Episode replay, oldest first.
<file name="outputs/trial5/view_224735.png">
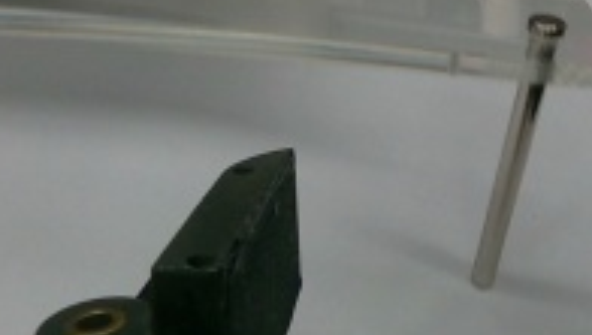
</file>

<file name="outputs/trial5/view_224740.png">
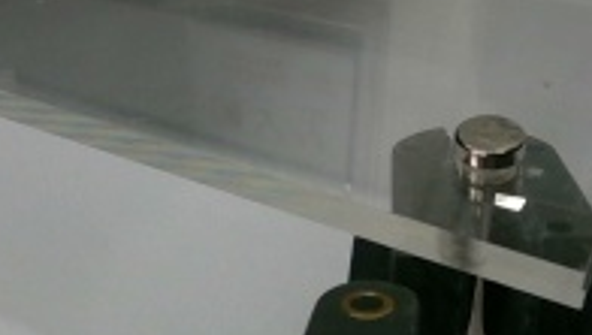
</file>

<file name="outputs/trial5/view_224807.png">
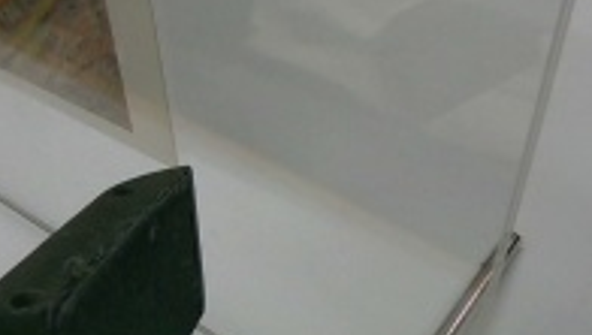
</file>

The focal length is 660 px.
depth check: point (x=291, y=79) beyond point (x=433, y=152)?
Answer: yes
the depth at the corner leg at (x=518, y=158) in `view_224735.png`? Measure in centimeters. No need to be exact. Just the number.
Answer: 14
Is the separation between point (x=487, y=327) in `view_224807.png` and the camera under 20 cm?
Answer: yes
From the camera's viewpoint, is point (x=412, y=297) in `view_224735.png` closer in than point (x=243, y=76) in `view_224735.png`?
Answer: yes
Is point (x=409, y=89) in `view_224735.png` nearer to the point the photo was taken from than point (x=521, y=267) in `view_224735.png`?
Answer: no
